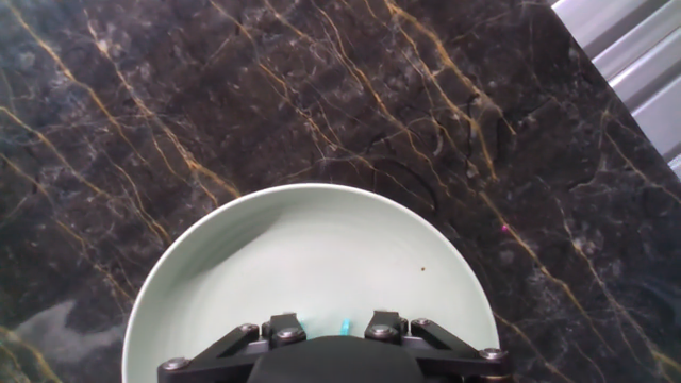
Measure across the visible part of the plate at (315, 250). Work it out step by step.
True size ≈ 16.8 cm
Opposite edges: (139, 291), (463, 258)
Apparent size = sqrt((463 - 139)^2 + (291 - 258)^2) = 326 px
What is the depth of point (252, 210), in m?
0.257
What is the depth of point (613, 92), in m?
0.282
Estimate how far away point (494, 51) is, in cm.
27.9
